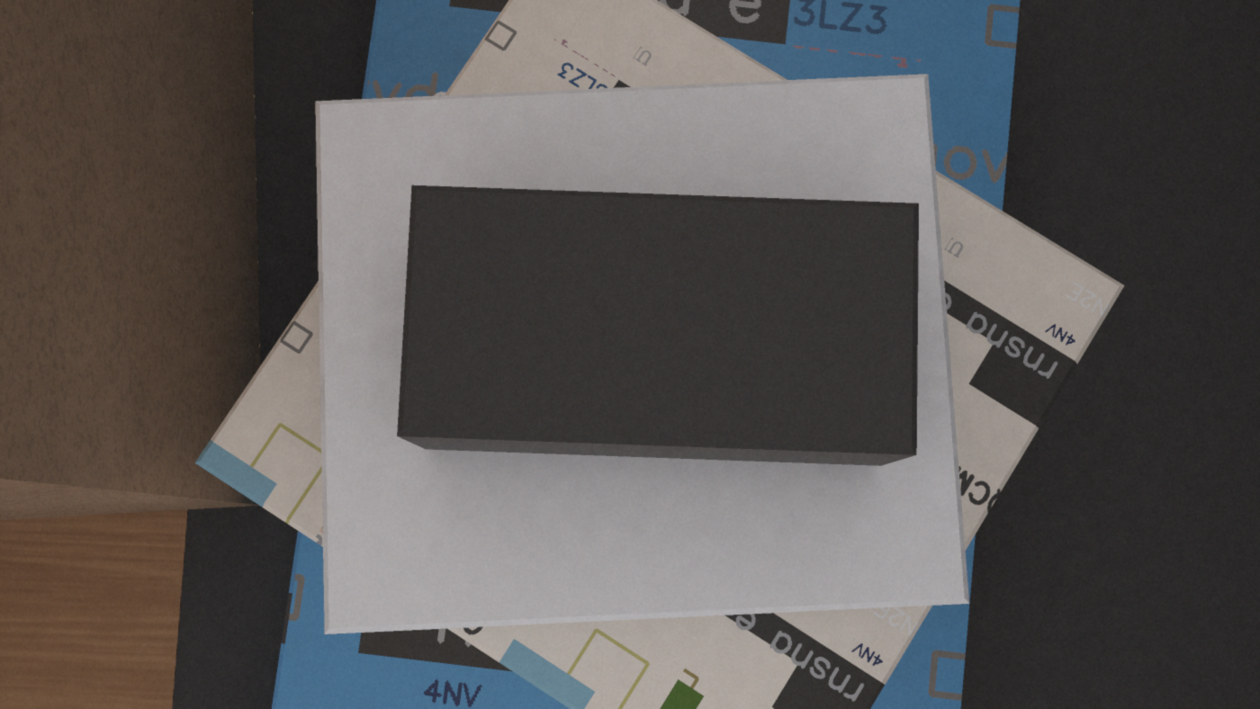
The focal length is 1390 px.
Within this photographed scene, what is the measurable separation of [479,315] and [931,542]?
70 millimetres

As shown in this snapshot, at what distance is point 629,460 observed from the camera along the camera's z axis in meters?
0.19

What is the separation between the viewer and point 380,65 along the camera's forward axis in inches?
11.46

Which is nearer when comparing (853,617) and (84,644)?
(853,617)

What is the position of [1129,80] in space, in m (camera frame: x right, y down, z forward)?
(0.113, -0.062, 0.315)

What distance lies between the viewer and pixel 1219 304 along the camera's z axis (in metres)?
0.31

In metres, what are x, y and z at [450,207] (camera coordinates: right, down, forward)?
(-0.022, -0.018, 0.170)

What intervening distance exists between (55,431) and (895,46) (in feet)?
0.60

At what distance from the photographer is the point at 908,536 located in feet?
0.62

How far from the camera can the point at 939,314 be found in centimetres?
19.4

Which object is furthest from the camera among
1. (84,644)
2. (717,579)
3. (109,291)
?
(84,644)

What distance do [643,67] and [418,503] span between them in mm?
84

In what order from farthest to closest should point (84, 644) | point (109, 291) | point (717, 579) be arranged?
1. point (84, 644)
2. point (109, 291)
3. point (717, 579)

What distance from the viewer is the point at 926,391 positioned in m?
0.19

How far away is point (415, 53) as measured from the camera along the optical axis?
29.1 cm

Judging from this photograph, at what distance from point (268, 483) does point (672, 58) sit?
95 millimetres

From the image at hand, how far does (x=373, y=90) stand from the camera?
0.953ft

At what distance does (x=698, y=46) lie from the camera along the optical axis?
230mm

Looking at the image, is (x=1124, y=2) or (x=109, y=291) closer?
(x=109, y=291)

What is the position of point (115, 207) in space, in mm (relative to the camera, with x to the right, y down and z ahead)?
(-82, -23, 221)

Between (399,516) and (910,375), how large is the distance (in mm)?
72

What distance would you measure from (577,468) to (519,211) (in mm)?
40
